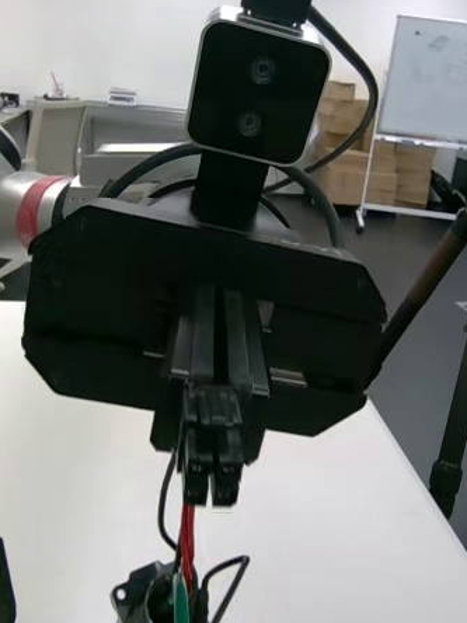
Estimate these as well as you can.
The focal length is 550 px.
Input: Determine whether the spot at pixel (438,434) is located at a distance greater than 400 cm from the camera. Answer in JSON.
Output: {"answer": false}
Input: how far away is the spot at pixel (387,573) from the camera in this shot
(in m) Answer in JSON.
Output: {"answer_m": 0.576}
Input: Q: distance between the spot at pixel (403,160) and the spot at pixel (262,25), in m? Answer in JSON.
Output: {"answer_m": 4.711}
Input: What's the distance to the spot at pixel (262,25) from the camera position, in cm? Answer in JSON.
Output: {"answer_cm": 17.2}
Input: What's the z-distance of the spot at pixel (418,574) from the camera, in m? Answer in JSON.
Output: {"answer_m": 0.577}
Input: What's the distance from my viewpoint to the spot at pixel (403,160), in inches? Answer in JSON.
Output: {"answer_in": 177.6}
